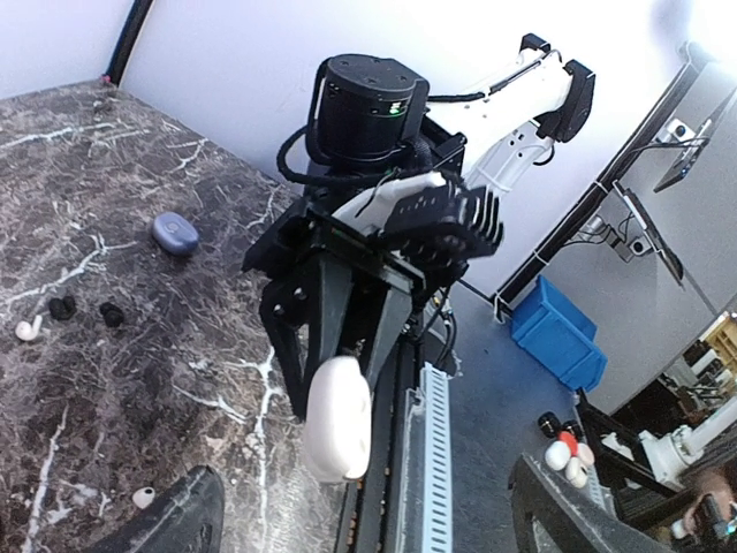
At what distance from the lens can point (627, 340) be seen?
1084 millimetres

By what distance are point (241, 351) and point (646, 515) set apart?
0.865 metres

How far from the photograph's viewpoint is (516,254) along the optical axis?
811 mm

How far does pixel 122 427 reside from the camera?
0.830 ft

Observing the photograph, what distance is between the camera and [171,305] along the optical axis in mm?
370

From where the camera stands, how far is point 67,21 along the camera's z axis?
1.524 ft

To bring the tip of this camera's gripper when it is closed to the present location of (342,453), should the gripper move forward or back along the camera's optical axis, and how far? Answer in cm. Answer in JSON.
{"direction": "forward", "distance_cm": 5.0}

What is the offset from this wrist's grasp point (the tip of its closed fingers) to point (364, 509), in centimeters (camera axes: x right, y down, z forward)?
(0.2, 15.7, 22.8)

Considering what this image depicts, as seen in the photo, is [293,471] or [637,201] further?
[637,201]

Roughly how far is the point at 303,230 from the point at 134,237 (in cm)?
30.2

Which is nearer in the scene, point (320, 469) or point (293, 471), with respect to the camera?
point (320, 469)

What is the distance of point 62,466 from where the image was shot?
202 mm

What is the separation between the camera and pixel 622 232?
0.815 metres

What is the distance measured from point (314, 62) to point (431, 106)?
0.450m

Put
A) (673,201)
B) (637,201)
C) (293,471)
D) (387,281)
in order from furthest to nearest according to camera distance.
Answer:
1. (673,201)
2. (637,201)
3. (293,471)
4. (387,281)

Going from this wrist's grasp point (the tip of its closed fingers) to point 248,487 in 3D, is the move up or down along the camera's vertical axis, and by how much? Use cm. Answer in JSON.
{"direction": "down", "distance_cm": 11.4}

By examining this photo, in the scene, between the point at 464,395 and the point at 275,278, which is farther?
the point at 464,395

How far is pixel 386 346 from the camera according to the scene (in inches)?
8.24

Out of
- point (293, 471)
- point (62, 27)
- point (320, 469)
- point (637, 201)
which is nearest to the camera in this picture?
point (320, 469)

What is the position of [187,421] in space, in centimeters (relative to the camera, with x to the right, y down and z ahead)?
(-14.3, 11.8, 29.3)

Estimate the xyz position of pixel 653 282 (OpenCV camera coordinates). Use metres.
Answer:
(0.896, 0.013, 0.973)

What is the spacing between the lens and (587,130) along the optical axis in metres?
0.659

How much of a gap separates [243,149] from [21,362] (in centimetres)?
63.7

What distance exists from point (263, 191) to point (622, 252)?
80.4 cm

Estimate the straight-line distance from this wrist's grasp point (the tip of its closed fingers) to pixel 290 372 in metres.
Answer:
0.109

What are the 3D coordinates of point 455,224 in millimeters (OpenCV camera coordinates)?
(39, -22, 157)

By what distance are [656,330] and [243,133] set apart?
135.7 cm
